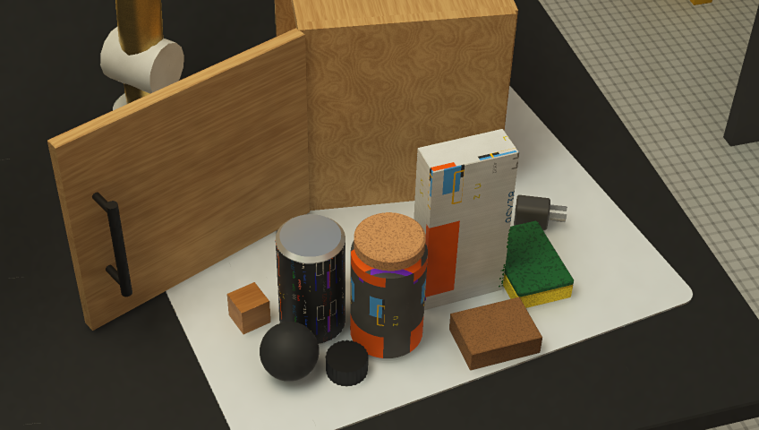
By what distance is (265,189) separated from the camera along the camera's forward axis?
1294 mm

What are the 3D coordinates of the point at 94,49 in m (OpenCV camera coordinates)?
(-0.365, -0.211, 1.591)

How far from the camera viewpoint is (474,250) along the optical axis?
4.043 ft

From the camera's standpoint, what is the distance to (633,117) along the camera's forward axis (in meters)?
2.942

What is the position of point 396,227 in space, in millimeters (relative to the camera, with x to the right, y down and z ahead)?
(15, 11, 1156)

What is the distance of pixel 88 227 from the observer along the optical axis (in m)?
1.151

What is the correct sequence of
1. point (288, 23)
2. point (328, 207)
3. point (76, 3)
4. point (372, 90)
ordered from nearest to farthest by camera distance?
point (372, 90)
point (328, 207)
point (288, 23)
point (76, 3)

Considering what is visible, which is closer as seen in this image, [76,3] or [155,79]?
[155,79]

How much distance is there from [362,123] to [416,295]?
224 millimetres

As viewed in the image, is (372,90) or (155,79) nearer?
(372,90)

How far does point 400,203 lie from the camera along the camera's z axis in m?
1.384

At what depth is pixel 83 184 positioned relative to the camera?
1.118 m

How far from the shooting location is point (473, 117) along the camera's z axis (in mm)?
1320

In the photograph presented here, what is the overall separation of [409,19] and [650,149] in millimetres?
1736

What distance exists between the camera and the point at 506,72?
1286mm

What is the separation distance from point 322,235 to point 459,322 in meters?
0.167

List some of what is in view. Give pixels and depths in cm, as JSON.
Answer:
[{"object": "box", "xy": [495, 333], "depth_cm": 121.2}, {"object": "can", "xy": [312, 274], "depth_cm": 115.7}]

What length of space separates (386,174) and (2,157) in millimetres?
450
